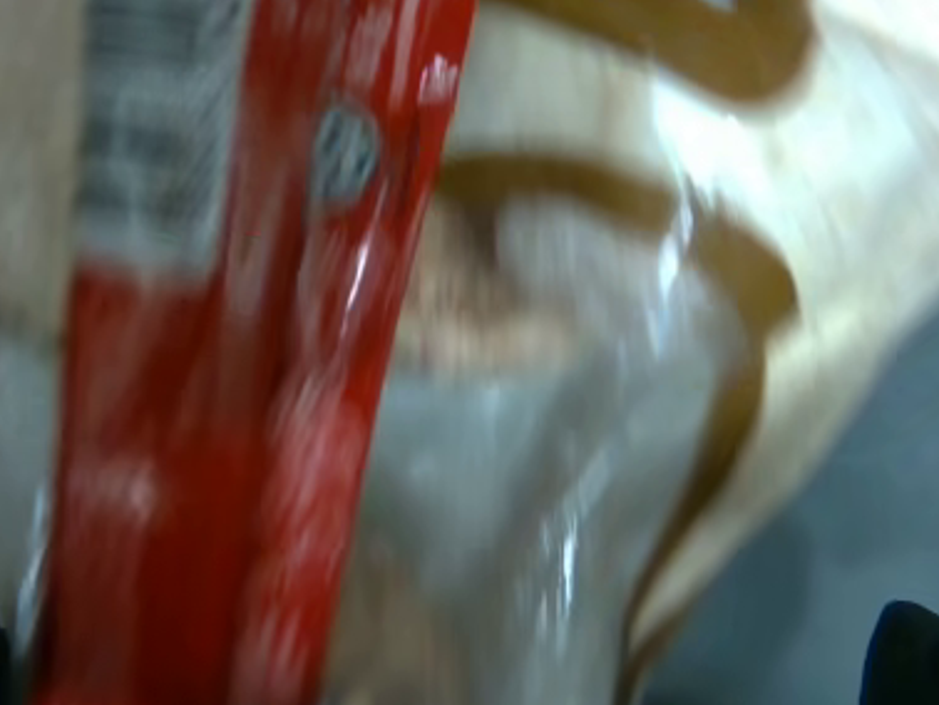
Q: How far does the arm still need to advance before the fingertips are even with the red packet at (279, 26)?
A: 25 mm
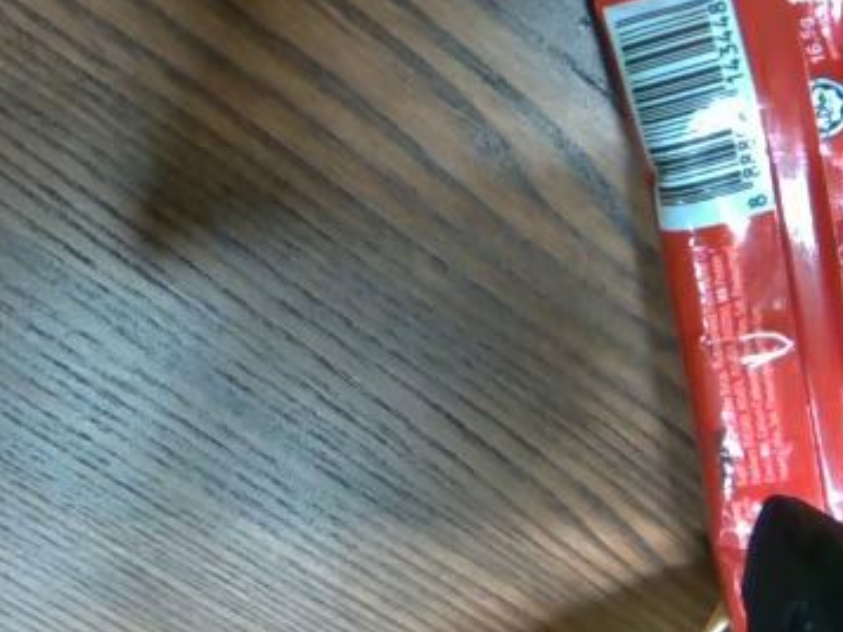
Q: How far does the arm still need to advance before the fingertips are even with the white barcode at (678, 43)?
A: 36 mm
